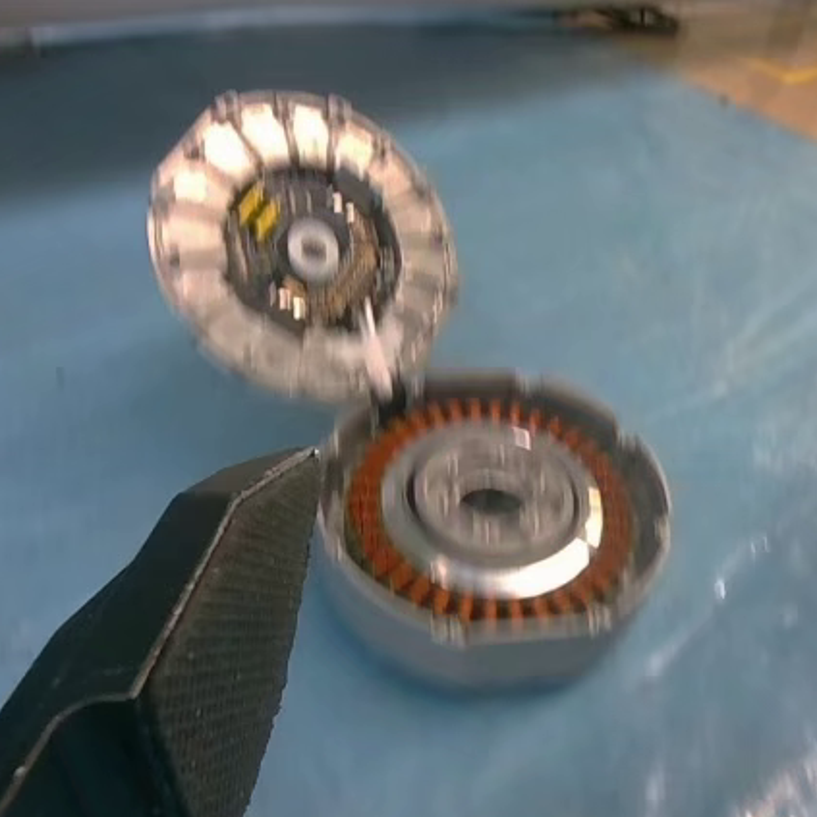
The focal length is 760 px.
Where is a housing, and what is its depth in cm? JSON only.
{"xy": [493, 526], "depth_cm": 18.7}
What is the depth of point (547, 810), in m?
0.168
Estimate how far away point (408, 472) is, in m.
0.195
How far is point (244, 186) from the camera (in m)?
0.197
